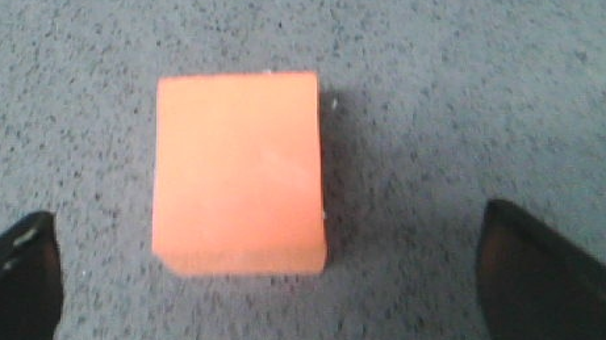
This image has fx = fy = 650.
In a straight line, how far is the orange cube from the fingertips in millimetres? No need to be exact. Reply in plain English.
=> The orange cube is 106 millimetres away.
